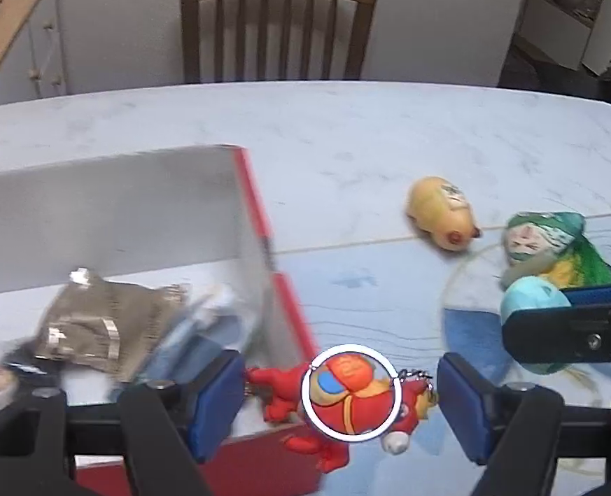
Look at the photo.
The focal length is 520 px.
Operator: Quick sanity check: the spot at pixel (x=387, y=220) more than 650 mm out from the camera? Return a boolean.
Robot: false
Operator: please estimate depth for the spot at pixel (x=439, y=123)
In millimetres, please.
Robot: 620
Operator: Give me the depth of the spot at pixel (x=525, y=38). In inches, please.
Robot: 113.3
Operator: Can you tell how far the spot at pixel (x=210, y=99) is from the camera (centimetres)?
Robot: 60.7
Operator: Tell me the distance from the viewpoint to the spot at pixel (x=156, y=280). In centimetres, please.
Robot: 39.5
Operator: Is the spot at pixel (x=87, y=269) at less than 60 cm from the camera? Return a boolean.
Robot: true
